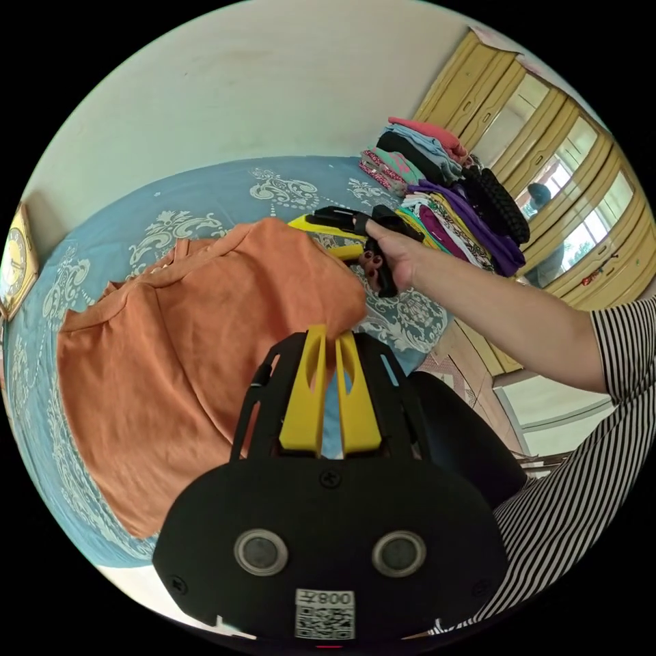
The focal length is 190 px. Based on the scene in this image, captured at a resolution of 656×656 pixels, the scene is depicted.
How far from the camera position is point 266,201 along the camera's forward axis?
619 mm

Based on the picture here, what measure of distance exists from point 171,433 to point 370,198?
3.977 feet

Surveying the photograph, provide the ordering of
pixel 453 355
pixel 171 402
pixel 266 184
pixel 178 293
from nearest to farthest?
pixel 171 402
pixel 178 293
pixel 266 184
pixel 453 355

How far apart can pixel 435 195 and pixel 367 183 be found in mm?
611

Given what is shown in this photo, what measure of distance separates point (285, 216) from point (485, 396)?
230.3cm

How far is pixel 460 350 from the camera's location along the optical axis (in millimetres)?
1647

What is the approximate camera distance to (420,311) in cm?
59.2

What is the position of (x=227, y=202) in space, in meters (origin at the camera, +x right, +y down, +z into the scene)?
(-0.387, -0.500, 0.563)

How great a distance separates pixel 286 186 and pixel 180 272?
651 mm

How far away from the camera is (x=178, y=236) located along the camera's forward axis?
0.45 meters

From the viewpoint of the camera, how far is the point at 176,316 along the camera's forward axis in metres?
0.30

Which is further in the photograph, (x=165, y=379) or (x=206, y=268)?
(x=206, y=268)

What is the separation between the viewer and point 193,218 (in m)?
0.49

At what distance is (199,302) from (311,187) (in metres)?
0.79

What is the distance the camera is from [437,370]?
4.748 feet

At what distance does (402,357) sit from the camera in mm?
487

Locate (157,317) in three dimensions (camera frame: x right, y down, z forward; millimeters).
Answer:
(-328, -33, 275)

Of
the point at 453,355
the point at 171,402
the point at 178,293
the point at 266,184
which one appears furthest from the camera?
the point at 453,355

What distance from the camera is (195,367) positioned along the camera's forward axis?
278mm

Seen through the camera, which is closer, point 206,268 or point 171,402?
point 171,402

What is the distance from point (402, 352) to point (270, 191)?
80.9cm

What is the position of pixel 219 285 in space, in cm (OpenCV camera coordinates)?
(-22.7, -10.0, 34.7)

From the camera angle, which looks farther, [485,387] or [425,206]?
[485,387]
